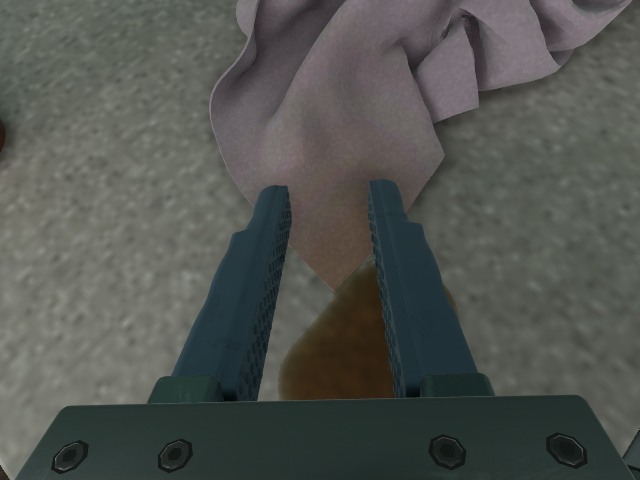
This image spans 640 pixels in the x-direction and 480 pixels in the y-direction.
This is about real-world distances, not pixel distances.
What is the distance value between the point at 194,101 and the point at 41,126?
0.088m

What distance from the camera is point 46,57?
0.249 metres

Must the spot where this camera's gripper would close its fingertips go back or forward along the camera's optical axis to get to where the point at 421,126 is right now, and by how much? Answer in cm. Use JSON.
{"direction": "forward", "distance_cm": 2.8}

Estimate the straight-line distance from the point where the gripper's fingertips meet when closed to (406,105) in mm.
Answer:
70

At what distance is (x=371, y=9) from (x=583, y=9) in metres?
0.100

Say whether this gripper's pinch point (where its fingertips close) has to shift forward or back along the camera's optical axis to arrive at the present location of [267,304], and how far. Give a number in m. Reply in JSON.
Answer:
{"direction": "back", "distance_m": 0.058}

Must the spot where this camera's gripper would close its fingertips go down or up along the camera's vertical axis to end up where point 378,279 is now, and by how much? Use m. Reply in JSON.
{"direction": "down", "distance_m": 0.028}

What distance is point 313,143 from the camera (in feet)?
0.669

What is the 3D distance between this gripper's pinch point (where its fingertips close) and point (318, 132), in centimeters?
5.4

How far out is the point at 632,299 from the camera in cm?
17.1

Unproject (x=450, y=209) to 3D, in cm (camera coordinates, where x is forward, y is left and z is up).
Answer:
(19.2, -6.1, 1.4)

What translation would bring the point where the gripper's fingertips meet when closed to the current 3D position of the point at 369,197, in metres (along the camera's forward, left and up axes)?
(-0.012, -0.015, 0.000)

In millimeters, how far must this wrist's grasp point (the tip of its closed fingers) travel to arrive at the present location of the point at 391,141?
55

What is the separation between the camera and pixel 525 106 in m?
0.210

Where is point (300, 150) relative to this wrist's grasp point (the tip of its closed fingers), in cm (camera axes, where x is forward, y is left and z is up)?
(3.3, 1.3, 2.8)

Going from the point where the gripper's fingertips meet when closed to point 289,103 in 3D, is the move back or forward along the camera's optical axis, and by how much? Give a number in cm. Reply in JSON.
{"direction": "forward", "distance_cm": 3.2}

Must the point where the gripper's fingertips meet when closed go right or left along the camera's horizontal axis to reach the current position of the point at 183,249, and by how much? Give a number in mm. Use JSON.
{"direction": "left", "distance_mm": 69}

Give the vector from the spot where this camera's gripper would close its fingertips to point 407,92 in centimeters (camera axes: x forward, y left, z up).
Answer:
(3.2, -3.9, 5.6)

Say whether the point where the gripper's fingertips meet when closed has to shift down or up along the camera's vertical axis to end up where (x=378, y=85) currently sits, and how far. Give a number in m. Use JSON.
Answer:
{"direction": "up", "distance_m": 0.065}

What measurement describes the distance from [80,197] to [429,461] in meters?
0.216
